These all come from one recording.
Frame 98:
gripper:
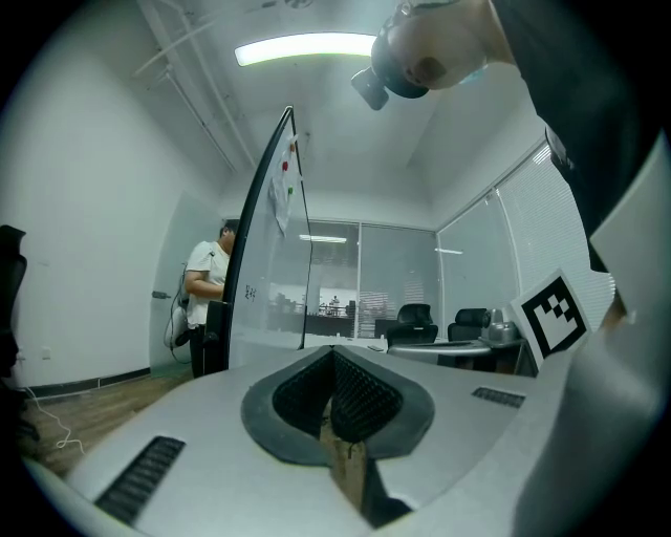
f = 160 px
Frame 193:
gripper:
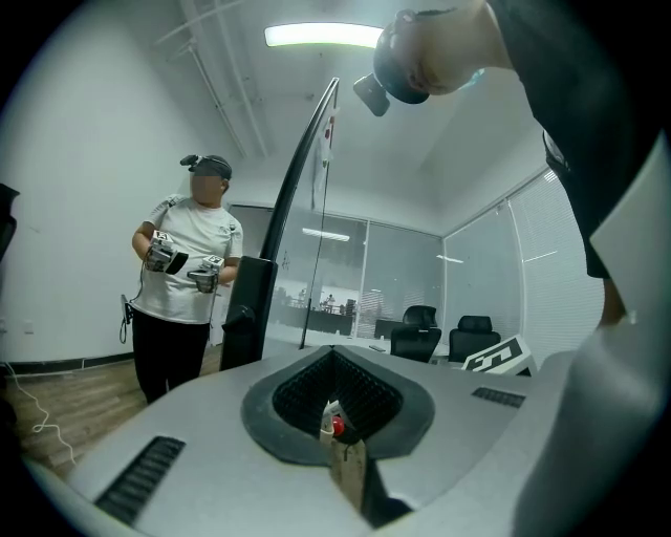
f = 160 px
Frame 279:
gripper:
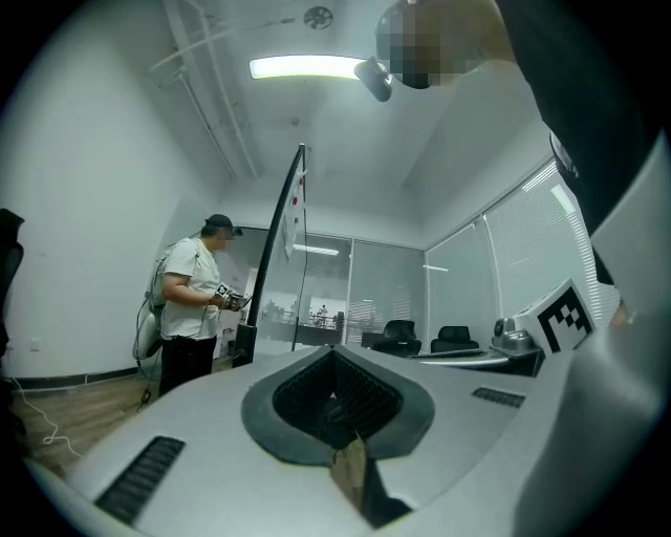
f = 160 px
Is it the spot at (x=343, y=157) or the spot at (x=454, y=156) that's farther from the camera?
spot at (x=343, y=157)

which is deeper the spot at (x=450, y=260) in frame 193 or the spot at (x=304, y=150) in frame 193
spot at (x=450, y=260) in frame 193

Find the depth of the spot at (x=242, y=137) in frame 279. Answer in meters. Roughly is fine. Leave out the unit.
1.8

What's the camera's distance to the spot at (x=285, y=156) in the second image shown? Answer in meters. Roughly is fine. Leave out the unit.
2.5

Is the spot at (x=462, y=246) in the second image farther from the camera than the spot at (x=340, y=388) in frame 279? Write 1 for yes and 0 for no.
1

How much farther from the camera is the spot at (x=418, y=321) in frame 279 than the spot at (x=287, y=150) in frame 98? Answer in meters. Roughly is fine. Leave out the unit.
1.8

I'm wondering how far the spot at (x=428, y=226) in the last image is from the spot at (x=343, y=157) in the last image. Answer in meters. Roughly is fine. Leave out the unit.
1.9

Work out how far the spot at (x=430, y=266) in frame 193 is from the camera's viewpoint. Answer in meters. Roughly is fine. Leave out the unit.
2.2

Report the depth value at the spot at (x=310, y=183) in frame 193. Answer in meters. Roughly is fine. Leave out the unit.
0.3

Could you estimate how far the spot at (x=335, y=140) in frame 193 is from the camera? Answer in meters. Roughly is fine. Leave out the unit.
2.2

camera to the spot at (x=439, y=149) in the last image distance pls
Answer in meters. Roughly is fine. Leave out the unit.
1.9

